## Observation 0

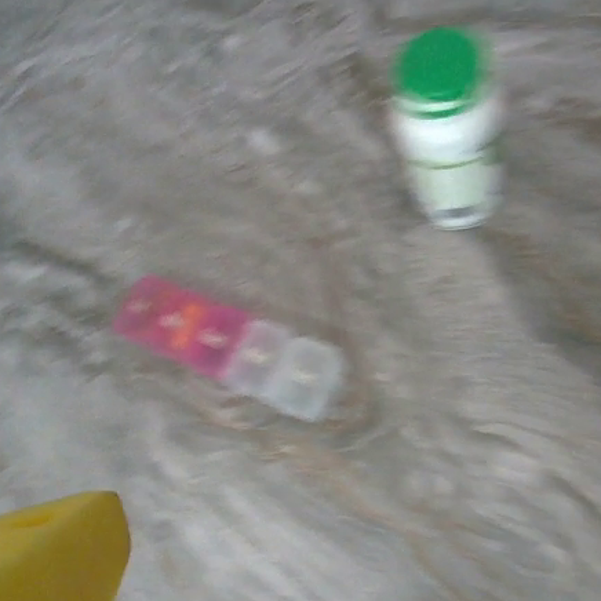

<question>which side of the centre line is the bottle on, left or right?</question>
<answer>right</answer>
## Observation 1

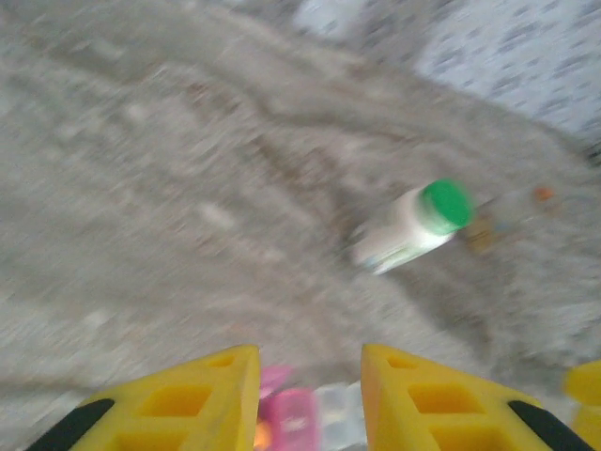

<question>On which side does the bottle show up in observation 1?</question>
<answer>right</answer>
